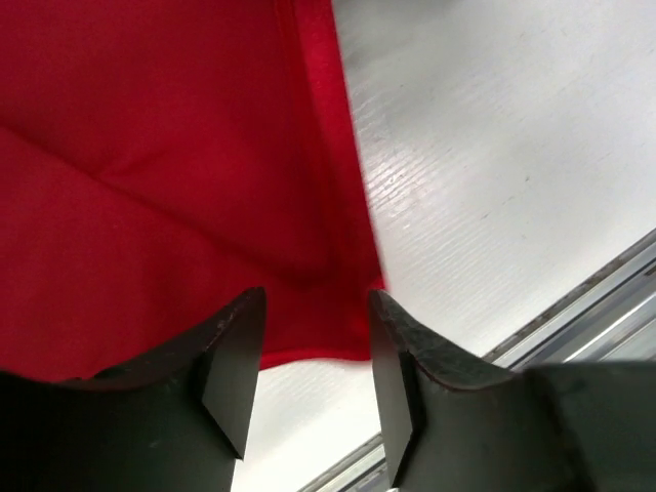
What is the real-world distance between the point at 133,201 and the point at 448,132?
0.152 metres

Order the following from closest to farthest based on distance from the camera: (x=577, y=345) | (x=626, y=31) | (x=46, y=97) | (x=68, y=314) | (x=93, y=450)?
(x=93, y=450) < (x=46, y=97) < (x=68, y=314) < (x=626, y=31) < (x=577, y=345)

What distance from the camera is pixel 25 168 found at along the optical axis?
164mm

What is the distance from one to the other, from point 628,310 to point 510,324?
82 mm

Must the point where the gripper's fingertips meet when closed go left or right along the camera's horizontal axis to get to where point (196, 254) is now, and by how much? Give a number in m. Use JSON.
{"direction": "left", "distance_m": 0.057}

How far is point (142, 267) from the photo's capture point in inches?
7.28

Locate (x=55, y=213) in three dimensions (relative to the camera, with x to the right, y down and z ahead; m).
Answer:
(-0.119, -0.016, 0.172)

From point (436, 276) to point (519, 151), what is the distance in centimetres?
7.9

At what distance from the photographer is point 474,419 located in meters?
0.049

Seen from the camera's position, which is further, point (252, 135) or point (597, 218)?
point (597, 218)

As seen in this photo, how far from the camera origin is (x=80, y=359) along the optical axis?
0.606 feet

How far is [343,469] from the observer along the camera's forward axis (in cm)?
24.0

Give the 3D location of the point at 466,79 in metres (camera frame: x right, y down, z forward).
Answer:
(0.066, -0.084, 0.193)

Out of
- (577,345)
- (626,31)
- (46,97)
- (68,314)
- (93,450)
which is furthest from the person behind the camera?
(577,345)

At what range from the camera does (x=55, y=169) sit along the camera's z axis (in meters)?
0.167

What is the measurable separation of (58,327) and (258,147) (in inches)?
4.76

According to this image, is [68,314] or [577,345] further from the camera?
[577,345]

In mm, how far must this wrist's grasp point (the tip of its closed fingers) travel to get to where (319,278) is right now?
55

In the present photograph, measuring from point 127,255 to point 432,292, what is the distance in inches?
6.10

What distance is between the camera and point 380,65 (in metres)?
0.184

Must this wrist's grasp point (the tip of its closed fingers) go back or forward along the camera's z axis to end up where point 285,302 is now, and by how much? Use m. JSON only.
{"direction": "forward", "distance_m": 0.055}

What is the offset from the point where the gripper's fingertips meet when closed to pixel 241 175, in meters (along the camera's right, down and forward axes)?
(-0.035, -0.051, 0.032)

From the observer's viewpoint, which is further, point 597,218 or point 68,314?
point 597,218

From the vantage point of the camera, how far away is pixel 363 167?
19.5 centimetres

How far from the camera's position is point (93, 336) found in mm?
183

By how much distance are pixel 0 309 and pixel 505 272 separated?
9.77 inches

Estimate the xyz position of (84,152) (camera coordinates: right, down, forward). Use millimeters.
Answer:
(-103, -42, 166)
